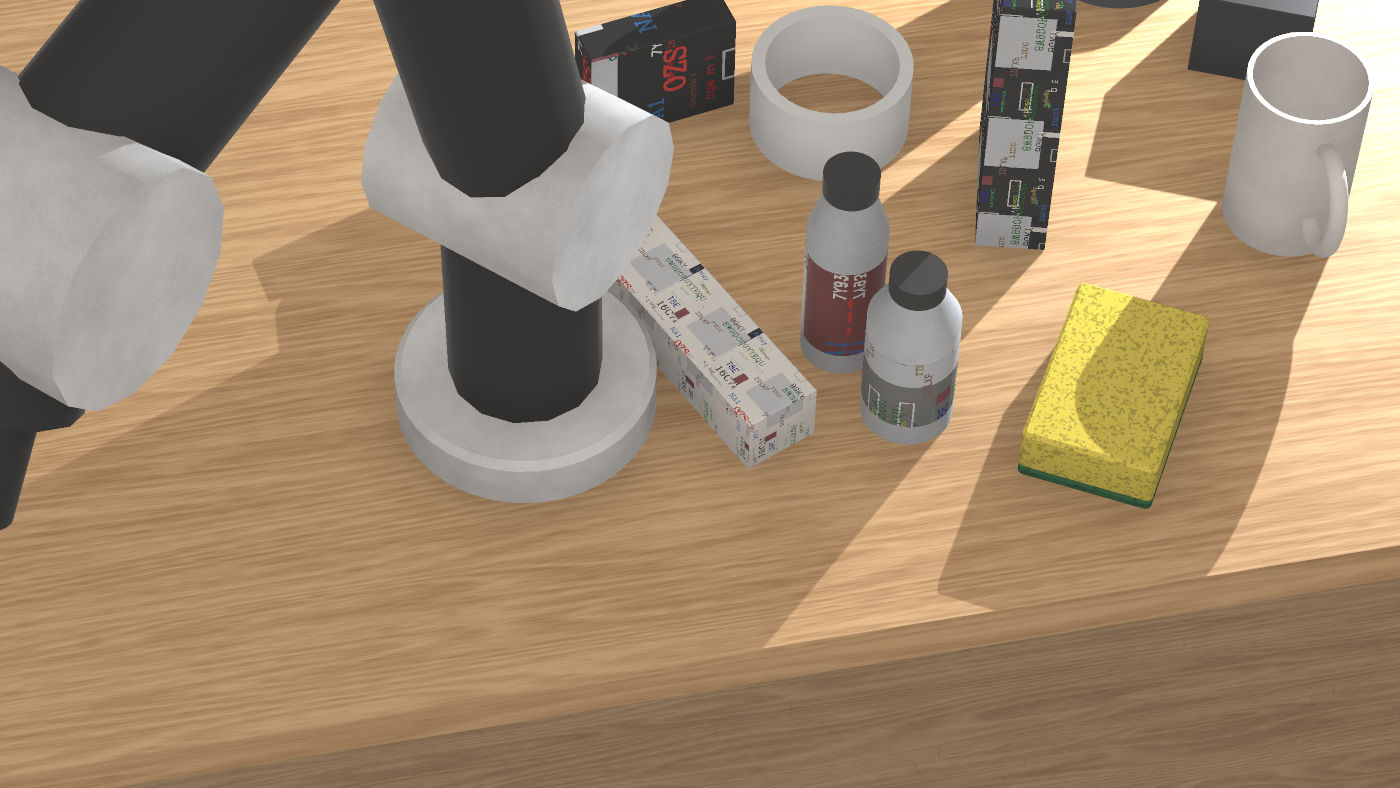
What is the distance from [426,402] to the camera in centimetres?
192.3

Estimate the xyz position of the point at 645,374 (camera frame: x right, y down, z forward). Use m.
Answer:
(-0.029, -0.010, 1.937)

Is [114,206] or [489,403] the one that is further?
[489,403]

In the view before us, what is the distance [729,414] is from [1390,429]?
35.7cm

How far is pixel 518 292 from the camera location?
6.014ft

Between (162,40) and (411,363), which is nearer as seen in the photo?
(162,40)

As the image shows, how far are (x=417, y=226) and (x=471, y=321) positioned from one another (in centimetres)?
7.2

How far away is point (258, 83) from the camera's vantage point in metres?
1.476

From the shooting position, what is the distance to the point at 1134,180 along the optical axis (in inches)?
81.68

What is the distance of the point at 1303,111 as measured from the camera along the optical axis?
204.3cm

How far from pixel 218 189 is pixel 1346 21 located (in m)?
0.666

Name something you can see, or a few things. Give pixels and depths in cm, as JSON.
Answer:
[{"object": "box", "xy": [716, 351], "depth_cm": 194.3}]

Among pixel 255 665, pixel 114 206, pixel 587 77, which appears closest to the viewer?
pixel 114 206

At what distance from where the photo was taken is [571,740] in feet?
8.611

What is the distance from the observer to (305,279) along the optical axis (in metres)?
2.020

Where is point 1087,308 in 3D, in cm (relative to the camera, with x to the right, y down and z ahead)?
(20.8, -4.6, 197.1)

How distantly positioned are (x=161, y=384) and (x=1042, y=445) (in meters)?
0.474

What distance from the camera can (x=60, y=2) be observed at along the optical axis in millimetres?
2150
